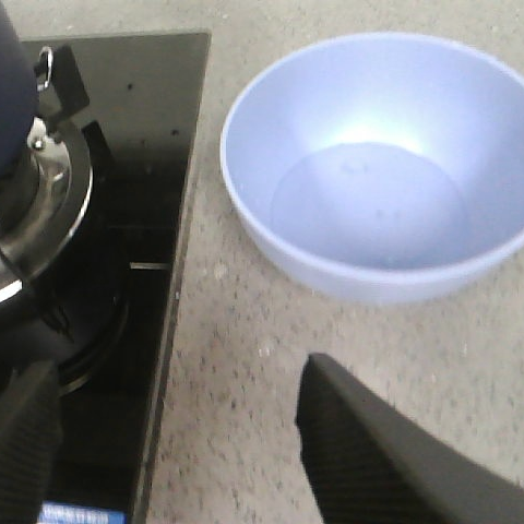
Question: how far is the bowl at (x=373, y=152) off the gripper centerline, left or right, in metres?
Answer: right by 0.117 m

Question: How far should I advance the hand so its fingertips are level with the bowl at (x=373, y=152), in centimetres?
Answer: around 22.4 cm

